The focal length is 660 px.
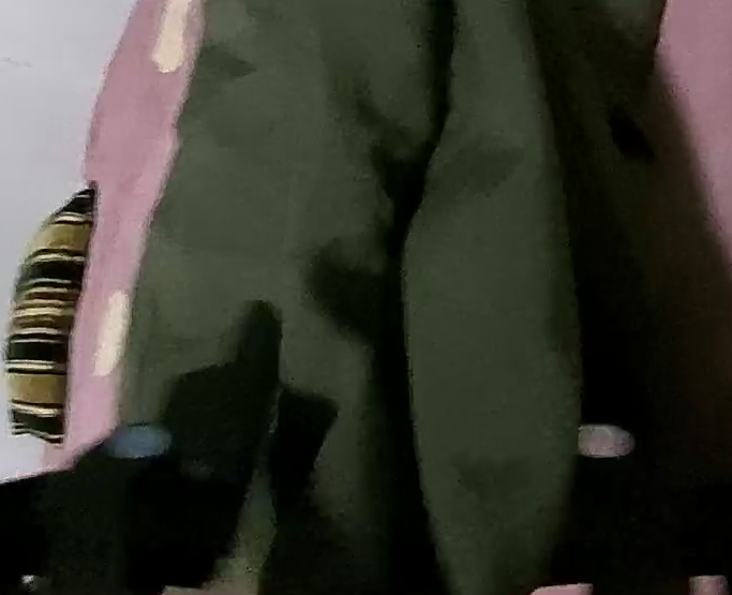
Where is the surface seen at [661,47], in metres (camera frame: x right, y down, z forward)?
(0.070, -0.056, 0.135)

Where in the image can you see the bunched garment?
(372, 102)

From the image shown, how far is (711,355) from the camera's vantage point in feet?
0.397

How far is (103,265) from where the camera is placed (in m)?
0.809

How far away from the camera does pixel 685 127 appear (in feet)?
0.426

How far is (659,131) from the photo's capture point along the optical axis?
137mm

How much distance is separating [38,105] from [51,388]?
701 mm

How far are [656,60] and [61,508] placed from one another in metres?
0.148

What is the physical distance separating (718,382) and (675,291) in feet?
0.074

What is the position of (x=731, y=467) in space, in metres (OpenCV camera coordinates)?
(0.070, 0.036, 0.113)

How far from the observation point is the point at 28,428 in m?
0.919

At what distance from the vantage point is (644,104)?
0.461 feet

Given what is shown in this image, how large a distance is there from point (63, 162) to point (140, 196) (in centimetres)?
76.6

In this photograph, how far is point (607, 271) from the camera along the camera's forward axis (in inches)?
5.12

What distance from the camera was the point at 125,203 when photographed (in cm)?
74.0
